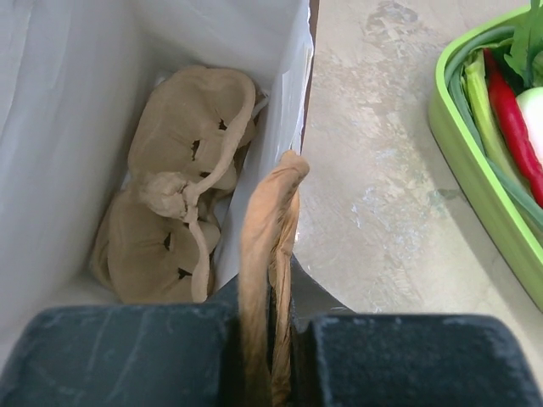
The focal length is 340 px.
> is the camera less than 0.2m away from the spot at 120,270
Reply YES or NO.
NO
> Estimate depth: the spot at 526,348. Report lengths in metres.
Around 0.341m
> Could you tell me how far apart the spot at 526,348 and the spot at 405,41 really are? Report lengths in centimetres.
Around 38.9cm
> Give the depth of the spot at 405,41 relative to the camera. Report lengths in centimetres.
Around 43.9cm
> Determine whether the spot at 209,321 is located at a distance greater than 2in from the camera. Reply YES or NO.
NO
